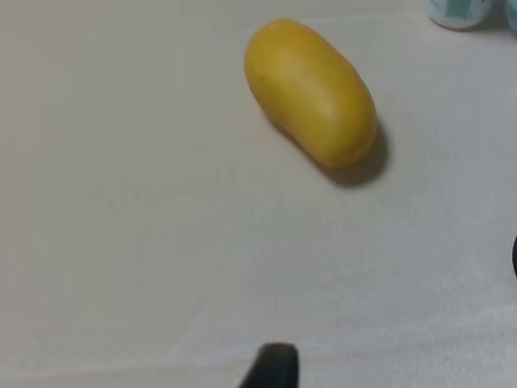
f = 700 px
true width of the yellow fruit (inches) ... 2
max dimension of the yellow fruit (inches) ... 4
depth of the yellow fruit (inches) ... 16
